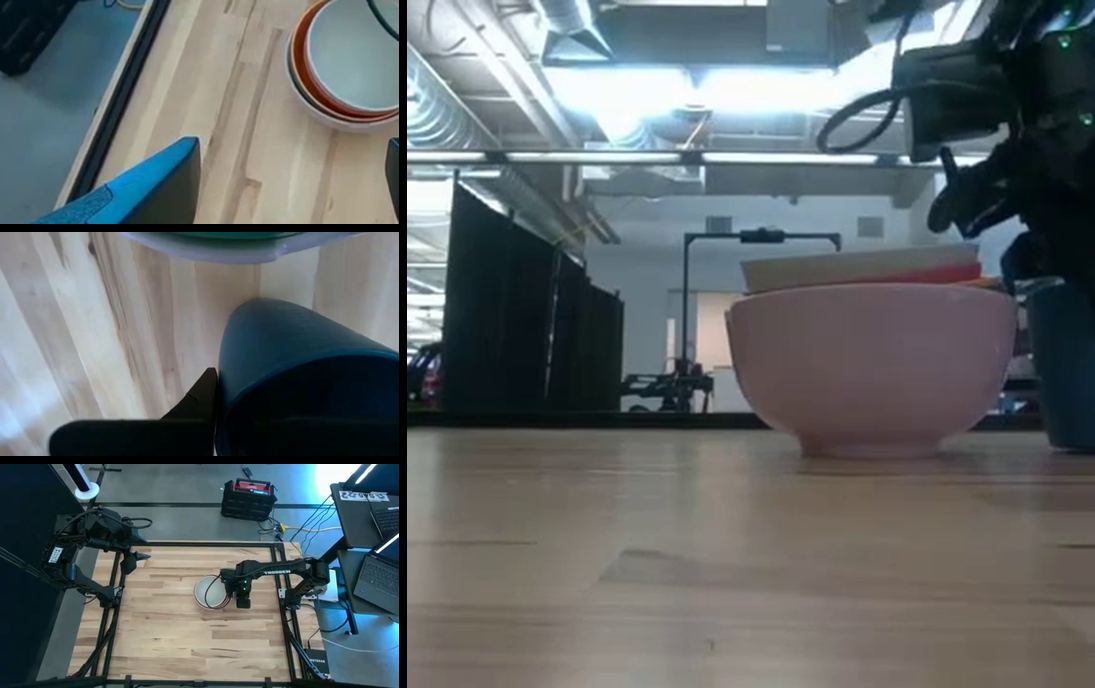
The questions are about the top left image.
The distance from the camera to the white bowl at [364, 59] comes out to 50.3 cm.
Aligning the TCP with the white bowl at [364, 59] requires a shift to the right.
